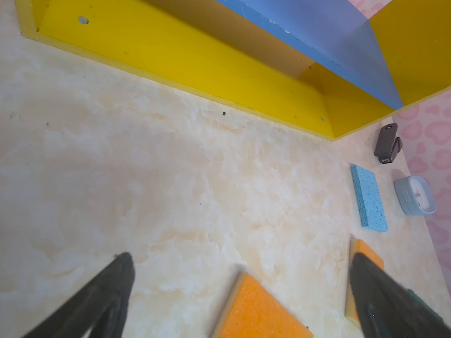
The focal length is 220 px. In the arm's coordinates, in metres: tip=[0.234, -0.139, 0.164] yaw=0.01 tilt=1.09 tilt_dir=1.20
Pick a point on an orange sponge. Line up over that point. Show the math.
Orange sponge: at (253, 315)
Spot straight below the gripper: (138, 269)
Gap right in the picture: about 0.117 m
Gap up in the picture: about -0.039 m
Picture right, in the arm's axes = (cos(yaw), sin(yaw)) = (cos(0.01), sin(0.01)) = (1.000, 0.010)
Picture up, in the arm's axes = (-sin(yaw), cos(yaw)) = (-0.010, 1.000)
Move = gap right * picture right + gap up * picture up = 0.117 * (1.000, 0.010) + (-0.039) * (-0.010, 1.000) = (0.117, -0.038) m
Target = tip + move = (0.234, -0.139) + (0.117, -0.038) = (0.351, -0.177) m
Distance to move = sqrt(0.117^2 + (-0.038)^2) = 0.123 m
Lined up before moving (within 0.02 m)? 0.123 >= 0.02, so no
